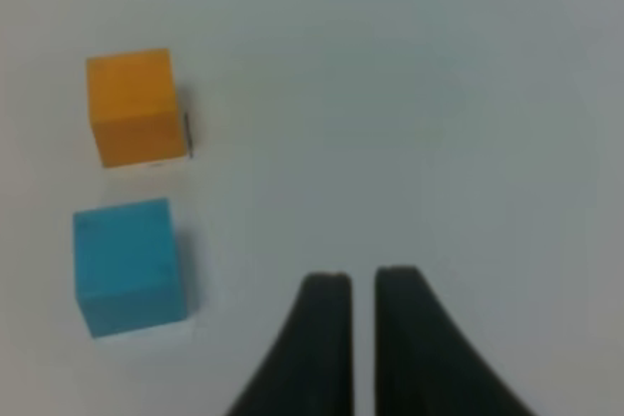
<question>Scanning the photo from its left edge to its right, does the centre come before or after the blue cube @ <126, 254>?</question>
<answer>after</answer>
<question>If the photo were flipped upside down, which of the orange block @ <134, 118> or the blue cube @ <126, 254> would end up nearer the top edge?</question>
<answer>the blue cube</answer>
